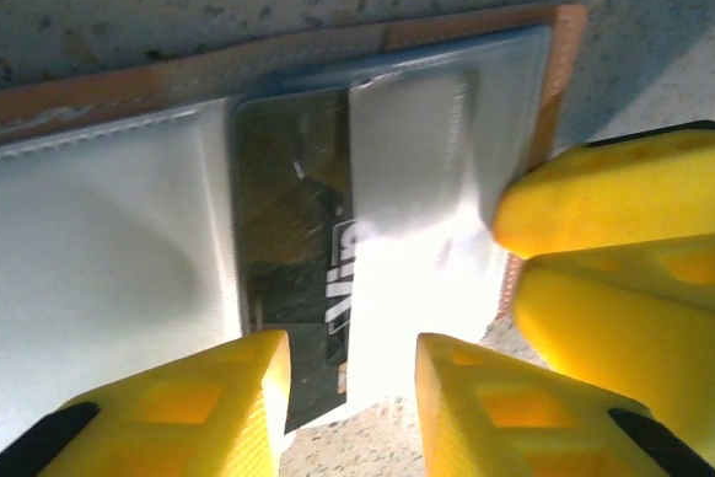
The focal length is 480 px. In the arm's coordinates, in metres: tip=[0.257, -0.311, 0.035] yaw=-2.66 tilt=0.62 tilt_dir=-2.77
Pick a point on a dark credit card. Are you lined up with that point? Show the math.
Dark credit card: pixel (291, 242)
Where the gripper would land if it went straight down: (314, 313)
Gap right in the picture ≈ -0.004 m
Gap up in the picture ≈ 0.020 m
Picture right, in the arm's axes = (cos(yaw), sin(yaw)) = (cos(-2.66), sin(-2.66)) = (-0.886, -0.463)
Picture up, in the arm's axes = (-sin(yaw), cos(yaw)) = (0.463, -0.886)
Move = gap right * picture right + gap up * picture up = -0.004 * (-0.886, -0.463) + 0.020 * (0.463, -0.886) = (0.013, -0.016) m
Goal = tip + move = (0.257, -0.311) + (0.013, -0.016) = (0.270, -0.327) m
Distance to move = sqrt(0.013^2 + (-0.016)^2) = 0.021 m
Lined up (within 0.02 m)? 0.021 >= 0.02, so no
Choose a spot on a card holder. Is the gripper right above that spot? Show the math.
Card holder: pixel (75, 256)
Where the gripper would land if it went straight down: (314, 313)
Gap right in the picture ≈ -0.039 m
Gap up in the picture ≈ 0.032 m
Picture right, in the arm's axes = (cos(yaw), sin(yaw)) = (cos(-2.66), sin(-2.66)) = (-0.886, -0.463)
Picture up, in the arm's axes = (-sin(yaw), cos(yaw)) = (0.463, -0.886)
Move = gap right * picture right + gap up * picture up = -0.039 * (-0.886, -0.463) + 0.032 * (0.463, -0.886) = (0.049, -0.010) m
Goal = tip + move = (0.257, -0.311) + (0.049, -0.010) = (0.306, -0.321) m
Distance to move = sqrt(0.049^2 + (-0.010)^2) = 0.050 m
Lined up (within 0.02 m)? 0.050 >= 0.02, so no
